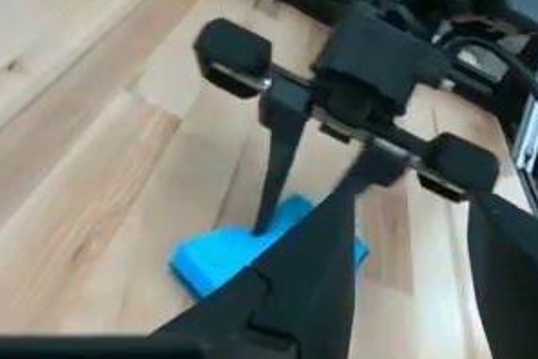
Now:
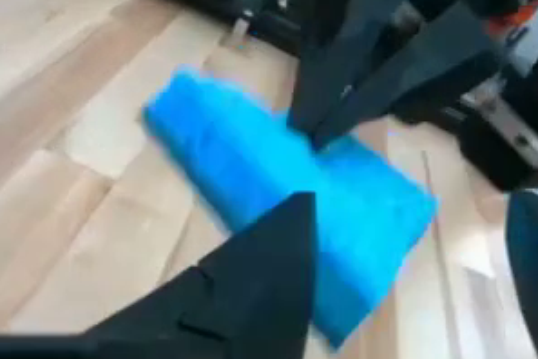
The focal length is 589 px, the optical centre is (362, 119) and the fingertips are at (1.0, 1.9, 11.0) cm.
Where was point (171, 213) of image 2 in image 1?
[228, 146]
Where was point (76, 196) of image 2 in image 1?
[154, 130]
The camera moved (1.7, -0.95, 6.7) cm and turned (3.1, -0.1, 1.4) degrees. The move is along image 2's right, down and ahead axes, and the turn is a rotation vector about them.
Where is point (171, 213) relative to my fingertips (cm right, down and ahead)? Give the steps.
Match in image 1: (228, 146)
Lens distortion: small
Corrected for the turn = (228, 146) rotated by (-3.1, 0.1, -1.4) degrees = (230, 181)
Parallax in x = 230 − 171 = 59 px
Pixels from centre = 230 − 362 = -132 px
Depth = (focal length × move right − pixels from centre × move ahead) / parallax = (589 × 1.7 − (-132) × 6.7) / 59 = (1001.3 − (-884.4)) / 59 = 1885.7 / 59 = 32.0 cm
Right of the camera = (x − centre x) × depth / focal length = (171 − 362) × 32.0 / 589 = -10.4 cm
Down from the camera = (y − centre y) × depth / focal length = (213 − 119) × 32.0 / 589 = 5.1 cm
Offset = (right, down, depth) − fingertips = (-10.4, 5.1, 32.0) − (1.0, 1.9, 11.0) = (-11.4, 3.2, 21.0) cm
Is that point where the fingertips would close? no
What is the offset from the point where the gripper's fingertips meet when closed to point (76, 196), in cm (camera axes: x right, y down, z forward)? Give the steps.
Match in image 1: (154, 130)
Lens distortion: small
Corrected for the turn = (154, 130) rotated by (-3.1, 0.1, -1.4) degrees = (155, 167)
Parallax in x = 155 − 76 = 79 px
Pixels from centre = 155 − 362 = -207 px
Depth = (focal length × move right − pixels from centre × move ahead) / parallax = (589 × 1.7 − (-207) × 6.7) / 79 = (1001.3 − (-1386.9)) / 79 = 2388.2 / 79 = 30.2 cm
Right of the camera = (x − centre x) × depth / focal length = (76 − 362) × 30.2 / 589 = -14.7 cm
Down from the camera = (y − centre y) × depth / focal length = (196 − 119) × 30.2 / 589 = 3.9 cm
Offset = (right, down, depth) − fingertips = (-14.7, 3.9, 30.2) − (1.0, 1.9, 11.0) = (-15.7, 2.0, 19.2) cm
Is that point where the fingertips would close? no
